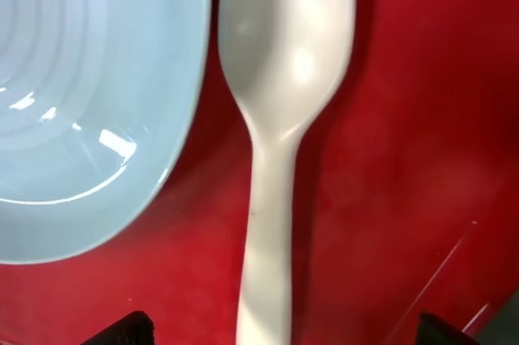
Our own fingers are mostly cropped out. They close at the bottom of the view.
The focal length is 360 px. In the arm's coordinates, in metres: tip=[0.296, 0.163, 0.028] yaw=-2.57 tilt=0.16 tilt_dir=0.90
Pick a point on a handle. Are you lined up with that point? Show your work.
Handle: pixel (267, 265)
Where the gripper would land: (299, 248)
Error right in the image ≈ -0.009 m
Error up in the image ≈ -0.001 m
Image right, in the arm's axes = (cos(yaw), sin(yaw)) = (cos(-2.57), sin(-2.57)) = (-0.841, -0.541)
Image up, in the arm's axes = (-sin(yaw), cos(yaw)) = (0.541, -0.841)
Move = error right * image right + error up * image up = -0.009 * (-0.841, -0.541) + (-0.001) * (0.541, -0.841) = (0.007, 0.006) m
Goal = tip + move = (0.296, 0.163) + (0.007, 0.006) = (0.303, 0.169) m
Distance to move = sqrt(0.007^2 + 0.006^2) = 0.009 m
Lined up (within 0.02 m)? 0.009 < 0.02, so yes
